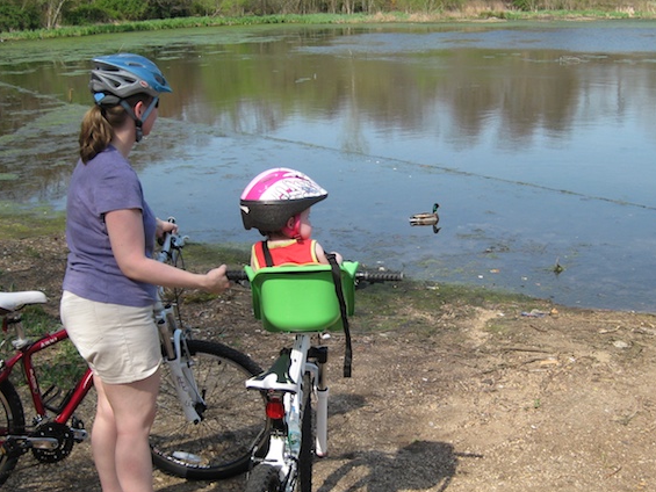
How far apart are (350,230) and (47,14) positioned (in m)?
53.3

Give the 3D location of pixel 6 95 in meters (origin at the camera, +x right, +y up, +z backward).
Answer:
(-8.33, 3.89, -23.17)

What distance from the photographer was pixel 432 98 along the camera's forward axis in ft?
64.6

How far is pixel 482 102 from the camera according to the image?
18.9m

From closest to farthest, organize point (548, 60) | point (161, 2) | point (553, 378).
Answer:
point (553, 378) → point (548, 60) → point (161, 2)

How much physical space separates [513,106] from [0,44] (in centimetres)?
3574

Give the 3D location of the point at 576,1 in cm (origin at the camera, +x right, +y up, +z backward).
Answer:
(2144, 2107, -7463)

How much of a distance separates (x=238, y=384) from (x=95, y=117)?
1659 millimetres

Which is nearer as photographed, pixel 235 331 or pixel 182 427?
pixel 182 427

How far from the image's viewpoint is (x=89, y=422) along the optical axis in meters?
4.74

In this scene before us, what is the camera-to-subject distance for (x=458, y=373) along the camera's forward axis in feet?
18.2

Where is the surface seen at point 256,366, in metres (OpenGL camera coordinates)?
(-0.34, -0.57, -4.15)

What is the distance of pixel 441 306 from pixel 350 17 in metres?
64.0

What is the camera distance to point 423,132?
15.6m

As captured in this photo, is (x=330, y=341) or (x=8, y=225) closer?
(x=330, y=341)

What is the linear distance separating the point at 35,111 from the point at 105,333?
17983 mm

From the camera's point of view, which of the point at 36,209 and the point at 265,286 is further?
the point at 36,209

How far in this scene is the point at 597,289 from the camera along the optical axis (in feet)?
25.5

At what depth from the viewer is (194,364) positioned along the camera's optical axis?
13.4 ft

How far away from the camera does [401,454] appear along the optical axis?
443 cm

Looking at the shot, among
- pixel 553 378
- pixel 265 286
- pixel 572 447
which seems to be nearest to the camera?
pixel 265 286

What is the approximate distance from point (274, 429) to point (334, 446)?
1.67 m

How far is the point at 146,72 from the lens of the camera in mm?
3210
